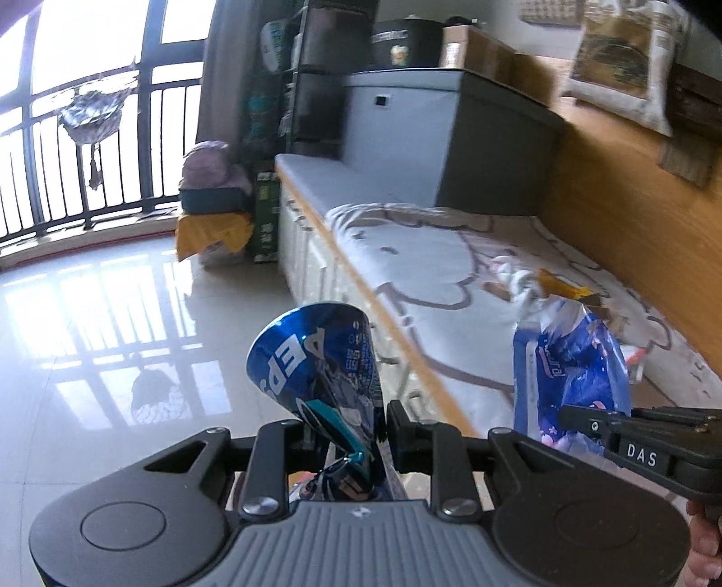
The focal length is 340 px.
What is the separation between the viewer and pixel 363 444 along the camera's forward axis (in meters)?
0.106

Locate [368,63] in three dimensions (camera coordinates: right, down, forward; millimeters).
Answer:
(35, -1040, 1018)

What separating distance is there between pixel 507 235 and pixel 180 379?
1.032 meters

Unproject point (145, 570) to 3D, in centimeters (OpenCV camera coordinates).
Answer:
(-3.6, 4.0, 3.7)

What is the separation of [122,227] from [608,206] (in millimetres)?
2276

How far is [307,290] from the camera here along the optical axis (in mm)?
1040

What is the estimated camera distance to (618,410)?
0.523 feet

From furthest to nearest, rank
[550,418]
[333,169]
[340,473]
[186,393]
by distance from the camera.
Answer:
1. [333,169]
2. [186,393]
3. [550,418]
4. [340,473]

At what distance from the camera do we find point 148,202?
1662 millimetres

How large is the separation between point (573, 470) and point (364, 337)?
0.303 ft

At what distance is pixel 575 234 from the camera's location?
733 millimetres

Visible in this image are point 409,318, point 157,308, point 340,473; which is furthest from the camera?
point 157,308

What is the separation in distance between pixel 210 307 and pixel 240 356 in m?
0.326

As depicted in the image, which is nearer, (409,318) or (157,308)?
(409,318)

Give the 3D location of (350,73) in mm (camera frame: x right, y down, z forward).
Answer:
(-36, -1006, 1044)

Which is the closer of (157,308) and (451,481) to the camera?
(451,481)

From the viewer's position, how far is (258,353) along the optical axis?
0.402 ft

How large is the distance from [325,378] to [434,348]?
286mm

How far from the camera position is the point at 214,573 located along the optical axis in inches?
1.60

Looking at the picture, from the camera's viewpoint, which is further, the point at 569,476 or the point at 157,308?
the point at 157,308

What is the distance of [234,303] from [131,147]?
1.242 meters

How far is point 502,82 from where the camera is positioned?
0.775 m

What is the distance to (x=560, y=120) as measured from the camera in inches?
25.48
